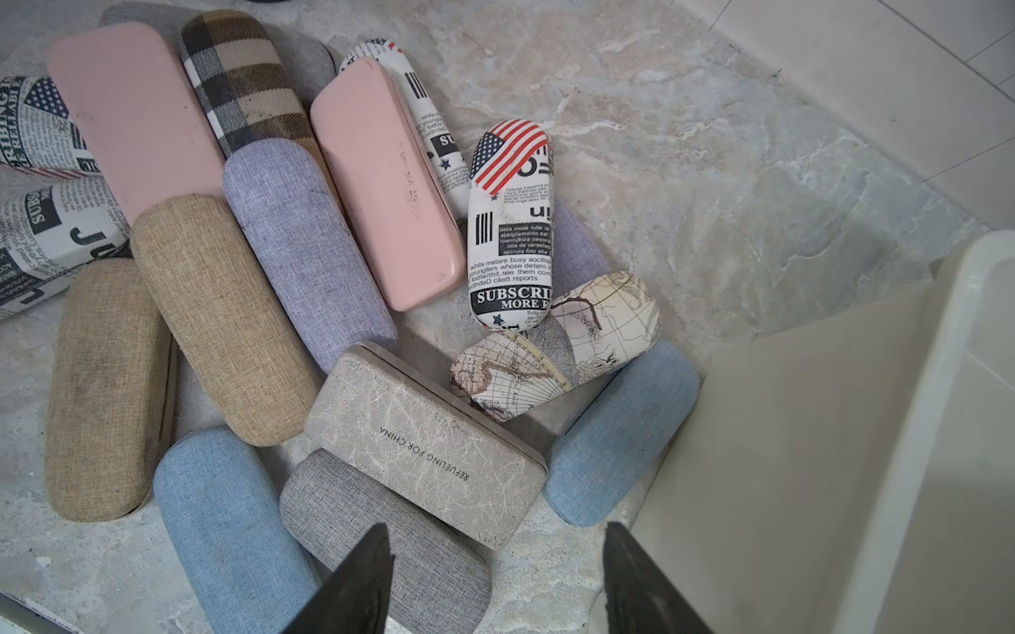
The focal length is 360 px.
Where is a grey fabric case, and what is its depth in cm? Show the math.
Pixel: (386, 419)
Edge pixels: (326, 381), (528, 508)
Apparent span = √((528 - 326)² + (508 - 381)²) = 239 px
True span ≈ 15.7 cm
Distance = focal length · true span / apparent span = 360 · 15.7 / 239 = 23.6 cm
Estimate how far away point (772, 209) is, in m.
0.370
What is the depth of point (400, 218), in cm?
25.7
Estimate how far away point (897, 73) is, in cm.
36.3
